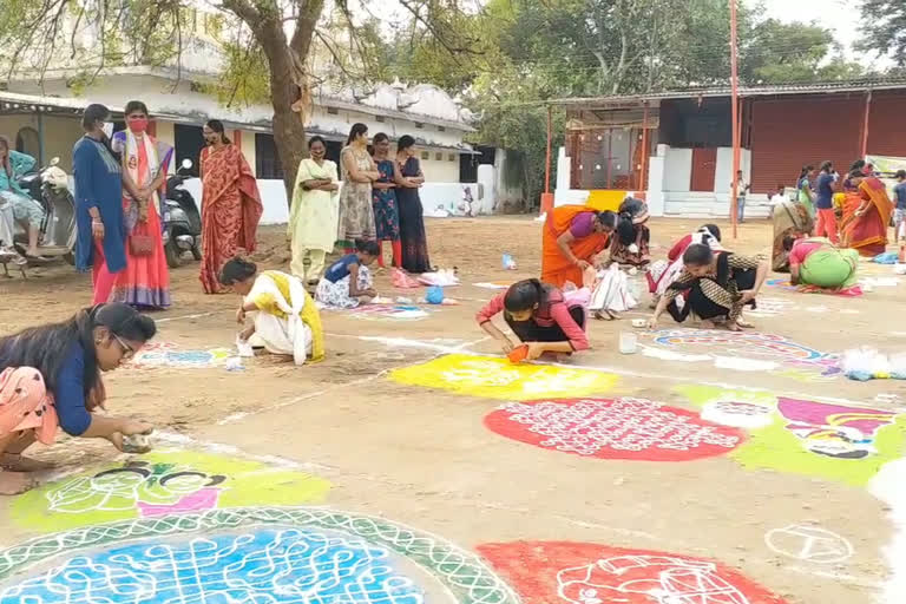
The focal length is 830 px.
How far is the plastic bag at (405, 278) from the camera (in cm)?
814.8
